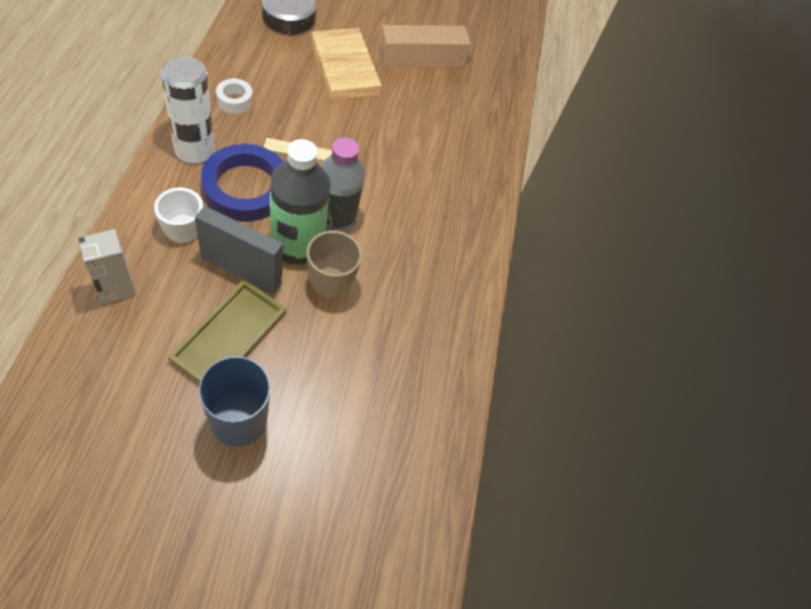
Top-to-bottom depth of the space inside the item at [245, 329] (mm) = 8
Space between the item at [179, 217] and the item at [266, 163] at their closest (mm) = 19
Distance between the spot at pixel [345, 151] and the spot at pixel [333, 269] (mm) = 145
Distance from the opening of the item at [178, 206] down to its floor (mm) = 41
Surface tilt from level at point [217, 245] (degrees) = 90
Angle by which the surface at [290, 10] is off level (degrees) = 3
